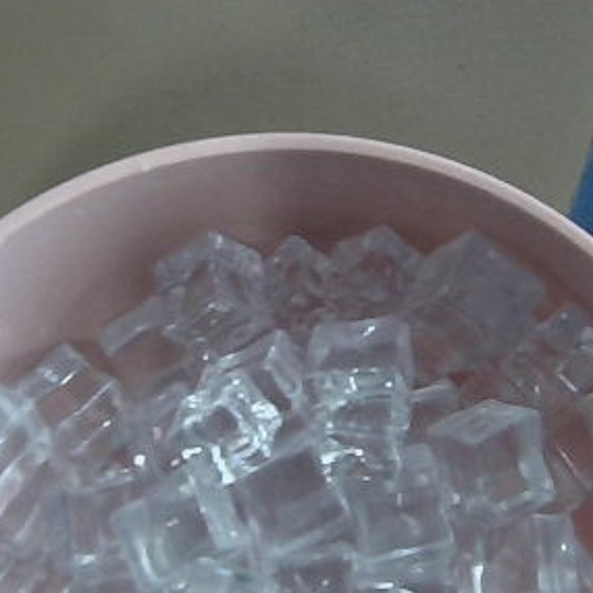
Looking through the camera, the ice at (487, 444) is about 23.4 cm away.
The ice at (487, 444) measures 2.3 cm across.
